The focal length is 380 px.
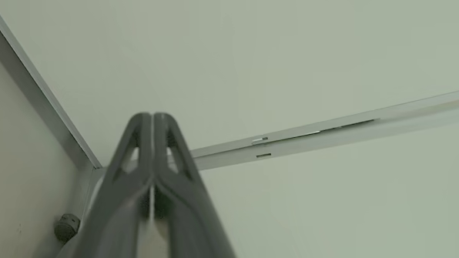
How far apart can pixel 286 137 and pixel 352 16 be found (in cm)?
31.5

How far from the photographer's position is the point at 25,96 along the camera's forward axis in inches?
31.02

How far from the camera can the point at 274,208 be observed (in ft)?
3.571

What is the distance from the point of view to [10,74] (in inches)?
29.38

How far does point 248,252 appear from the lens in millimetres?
1230

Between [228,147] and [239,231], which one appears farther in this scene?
[239,231]

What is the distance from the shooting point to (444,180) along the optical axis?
3.416 feet

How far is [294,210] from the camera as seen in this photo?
3.608 feet

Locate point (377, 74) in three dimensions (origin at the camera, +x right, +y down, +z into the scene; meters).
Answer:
(0.289, -0.109, 0.823)

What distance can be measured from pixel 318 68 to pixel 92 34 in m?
0.454

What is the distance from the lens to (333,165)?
0.987 meters

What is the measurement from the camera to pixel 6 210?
65.7 cm

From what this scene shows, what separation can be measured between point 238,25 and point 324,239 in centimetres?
74.2

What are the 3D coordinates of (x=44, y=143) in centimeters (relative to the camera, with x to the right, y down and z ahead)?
(-43.1, 3.8, 82.8)

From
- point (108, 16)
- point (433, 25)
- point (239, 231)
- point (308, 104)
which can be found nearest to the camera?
point (108, 16)

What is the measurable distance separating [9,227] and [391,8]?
2.654ft

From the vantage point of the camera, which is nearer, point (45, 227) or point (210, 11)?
point (210, 11)

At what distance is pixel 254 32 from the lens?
72.5cm

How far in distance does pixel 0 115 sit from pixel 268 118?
0.576m

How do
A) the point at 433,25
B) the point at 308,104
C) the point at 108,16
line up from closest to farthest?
the point at 108,16 → the point at 433,25 → the point at 308,104

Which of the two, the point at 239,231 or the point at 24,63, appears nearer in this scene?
the point at 24,63

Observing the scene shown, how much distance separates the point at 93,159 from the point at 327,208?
632 mm

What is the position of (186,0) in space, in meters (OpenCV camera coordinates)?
(-0.074, -0.232, 0.666)
